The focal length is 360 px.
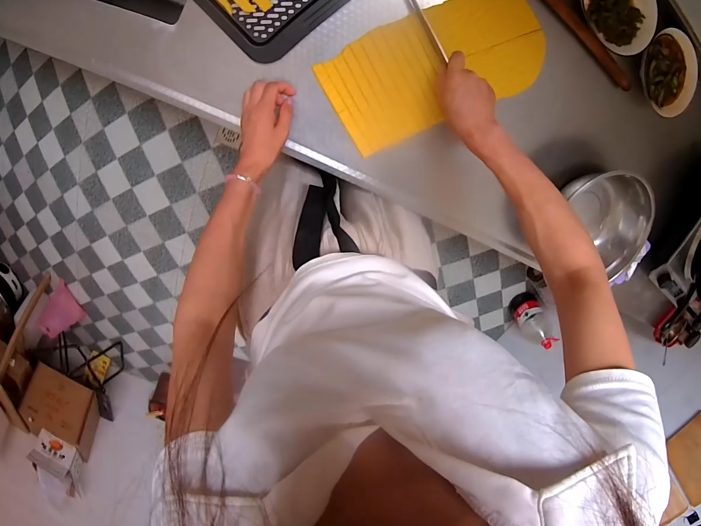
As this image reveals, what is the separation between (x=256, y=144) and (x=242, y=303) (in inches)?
8.24

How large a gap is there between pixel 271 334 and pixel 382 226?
0.218 meters

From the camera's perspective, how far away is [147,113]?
1.119 m

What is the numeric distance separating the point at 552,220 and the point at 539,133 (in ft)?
0.967

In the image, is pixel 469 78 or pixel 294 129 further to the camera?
pixel 294 129

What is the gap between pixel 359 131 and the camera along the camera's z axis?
49.1cm

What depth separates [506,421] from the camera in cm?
19.9

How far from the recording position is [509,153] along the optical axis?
360mm

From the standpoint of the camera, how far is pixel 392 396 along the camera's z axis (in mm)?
228

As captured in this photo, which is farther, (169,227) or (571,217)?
(169,227)

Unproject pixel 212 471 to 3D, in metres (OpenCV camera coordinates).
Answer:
(-0.095, 0.138, 0.197)

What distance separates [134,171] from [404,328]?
1420 mm

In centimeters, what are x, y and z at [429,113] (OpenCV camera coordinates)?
(10.9, -21.2, 47.1)

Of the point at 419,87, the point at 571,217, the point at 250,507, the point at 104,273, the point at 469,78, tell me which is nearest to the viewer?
the point at 250,507

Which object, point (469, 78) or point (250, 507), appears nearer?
point (250, 507)

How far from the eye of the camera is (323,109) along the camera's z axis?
47.0 cm

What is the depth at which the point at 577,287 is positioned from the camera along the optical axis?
29.9cm

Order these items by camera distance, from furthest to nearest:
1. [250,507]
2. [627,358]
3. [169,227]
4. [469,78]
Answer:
[169,227] > [469,78] > [627,358] > [250,507]

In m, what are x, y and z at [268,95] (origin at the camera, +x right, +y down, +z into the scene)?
(-0.111, -0.211, 0.420)

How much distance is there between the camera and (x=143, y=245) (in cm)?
148.6

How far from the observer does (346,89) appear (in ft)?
1.476

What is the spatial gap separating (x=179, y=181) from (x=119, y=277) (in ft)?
2.367

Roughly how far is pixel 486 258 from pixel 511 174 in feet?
4.414
